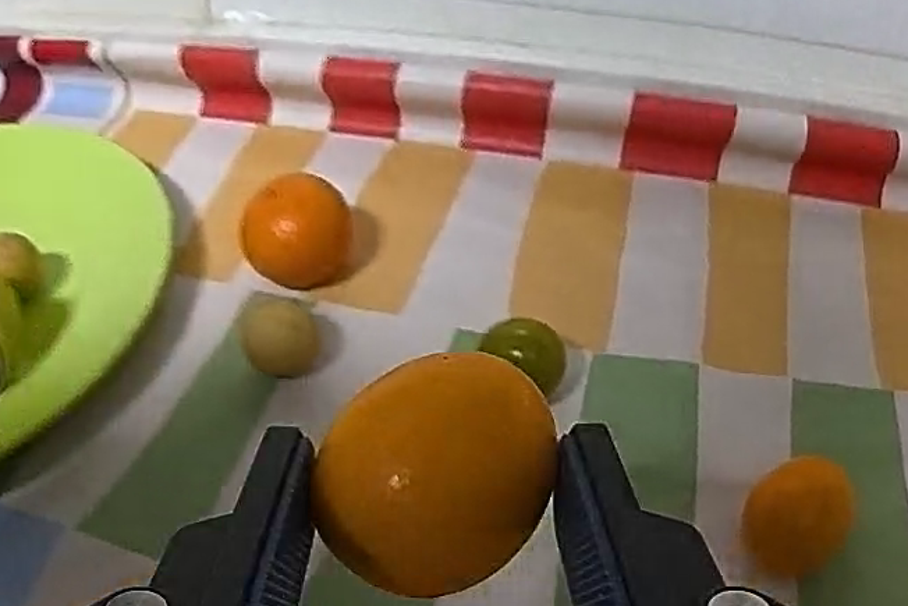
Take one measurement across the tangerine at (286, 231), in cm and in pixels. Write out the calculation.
Physical size ≈ 4.1 cm
Edges: (240, 231), (351, 231)
Apparent size = 351 - 240 = 111 px
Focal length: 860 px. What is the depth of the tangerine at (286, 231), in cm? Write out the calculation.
Depth = focal length × physical size / apparent size = 860 × 4.1 / 111 = 31.8 cm
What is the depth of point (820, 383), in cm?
26.6
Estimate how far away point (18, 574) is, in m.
0.213
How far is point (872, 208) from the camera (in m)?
0.341
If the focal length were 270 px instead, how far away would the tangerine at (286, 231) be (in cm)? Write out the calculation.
Depth = focal length × physical size / apparent size = 270 × 4.1 / 111 = 10.0 cm
